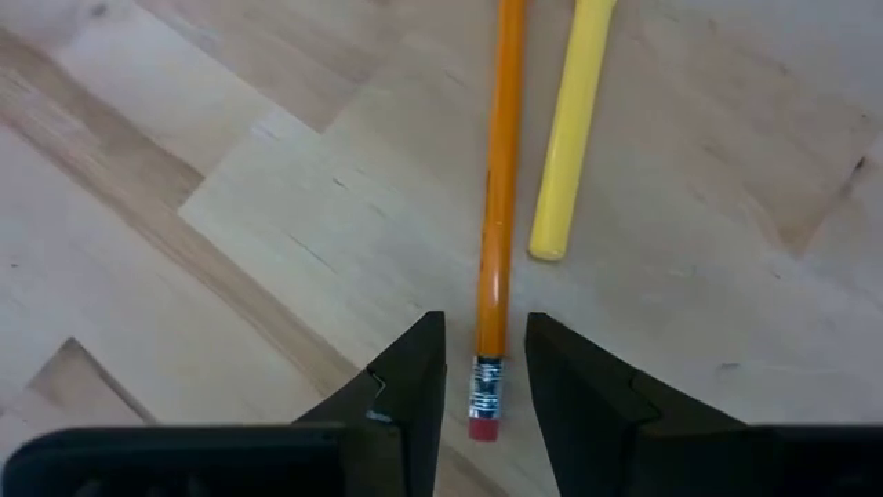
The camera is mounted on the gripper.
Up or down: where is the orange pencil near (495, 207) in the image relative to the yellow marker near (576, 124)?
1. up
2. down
2

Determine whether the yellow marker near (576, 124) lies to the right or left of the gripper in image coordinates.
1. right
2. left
1

